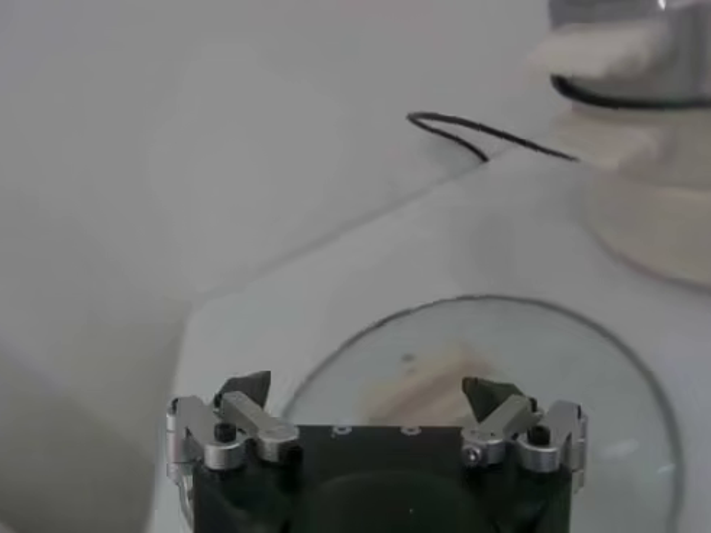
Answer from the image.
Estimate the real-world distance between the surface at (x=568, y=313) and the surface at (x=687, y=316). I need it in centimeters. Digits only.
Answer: 7.7
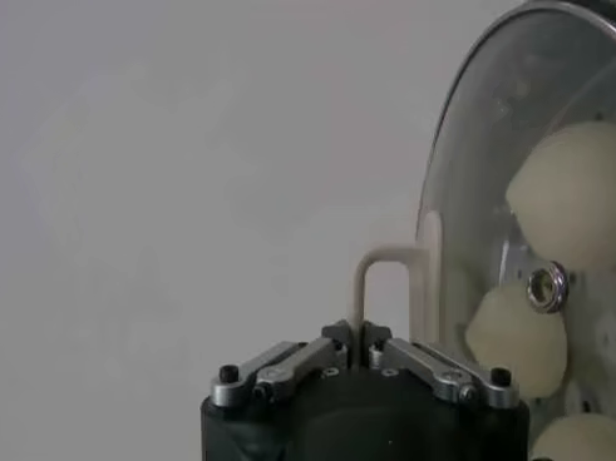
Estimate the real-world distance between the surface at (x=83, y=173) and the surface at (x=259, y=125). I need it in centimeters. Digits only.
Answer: 21.8
